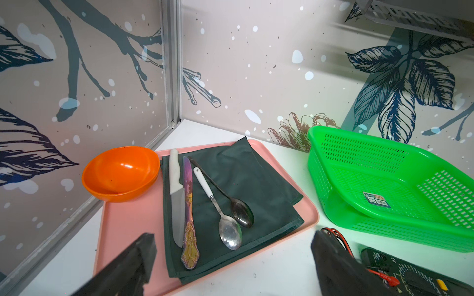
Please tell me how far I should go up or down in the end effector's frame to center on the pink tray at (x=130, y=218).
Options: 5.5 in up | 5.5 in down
5.5 in down
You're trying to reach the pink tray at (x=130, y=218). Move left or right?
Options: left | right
left
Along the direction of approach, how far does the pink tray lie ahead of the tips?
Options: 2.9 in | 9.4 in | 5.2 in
5.2 in
